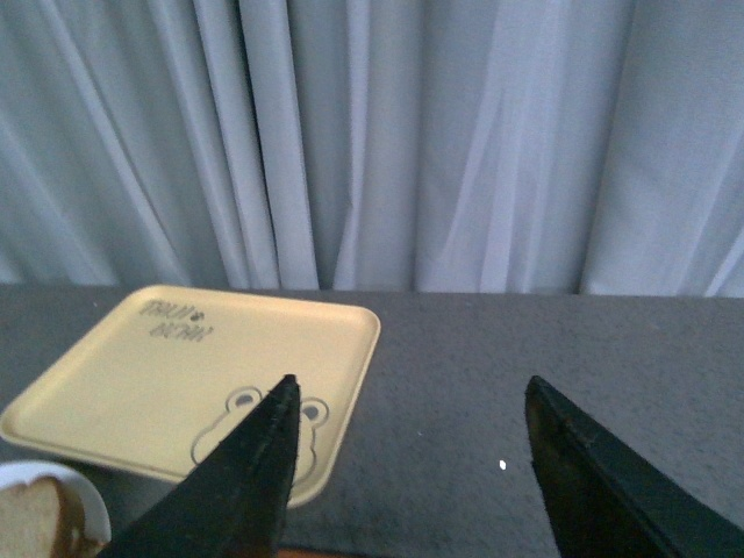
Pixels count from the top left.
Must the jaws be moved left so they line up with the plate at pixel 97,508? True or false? True.
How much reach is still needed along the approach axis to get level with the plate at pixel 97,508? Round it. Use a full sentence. Projected onto the approach axis, the distance from the fingertips to the plate at pixel 97,508 comes to 5 inches.
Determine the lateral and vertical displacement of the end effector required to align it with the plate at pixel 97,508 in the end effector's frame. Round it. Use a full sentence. In gripper coordinates, pointing the fingers straight at the plate at pixel 97,508 calls for a shift of 8 inches to the left and 9 inches down.
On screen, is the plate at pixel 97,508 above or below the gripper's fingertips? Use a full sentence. In the shot, the plate at pixel 97,508 is below the gripper's fingertips.
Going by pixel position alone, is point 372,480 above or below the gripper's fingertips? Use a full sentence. Point 372,480 appears below the gripper's fingertips in the image.
